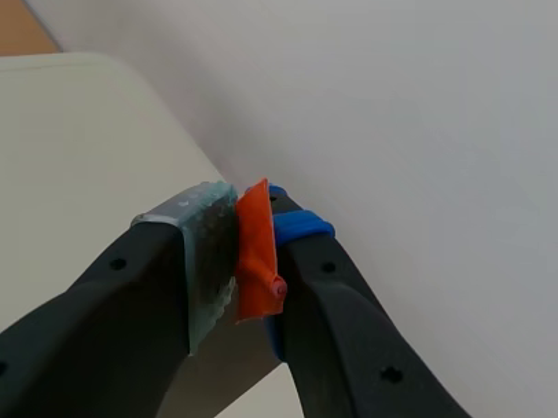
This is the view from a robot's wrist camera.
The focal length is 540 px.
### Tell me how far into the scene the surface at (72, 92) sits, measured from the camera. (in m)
It's roughly 0.560 meters from the lens.

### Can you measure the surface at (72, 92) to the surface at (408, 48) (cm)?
Around 36.3 centimeters.

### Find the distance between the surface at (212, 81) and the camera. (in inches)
Close to 29.6 inches.

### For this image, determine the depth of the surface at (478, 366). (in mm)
Approximately 663 millimeters.

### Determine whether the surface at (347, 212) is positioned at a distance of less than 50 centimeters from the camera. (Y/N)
N

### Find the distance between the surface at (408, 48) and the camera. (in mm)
Approximately 582 millimeters.

